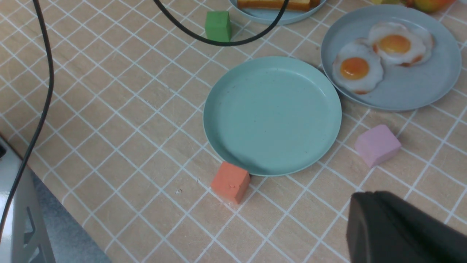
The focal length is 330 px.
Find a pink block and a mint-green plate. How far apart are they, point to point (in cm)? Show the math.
Pink block: at (378, 145), depth: about 39.4 cm
Mint-green plate: at (273, 113), depth: about 46.7 cm
Gap across the image: about 12.5 cm
Depth gap = 46.7 - 39.4 = 7.3 cm
Total distance = sqrt(gap across the image^2 + depth gap^2) = sqrt(12.5^2 + 7.3^2) = 14.5 cm
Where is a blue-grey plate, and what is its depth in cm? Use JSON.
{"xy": [412, 86], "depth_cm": 45.9}
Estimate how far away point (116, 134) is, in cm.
48.6
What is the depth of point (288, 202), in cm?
40.9
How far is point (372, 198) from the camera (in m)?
0.102
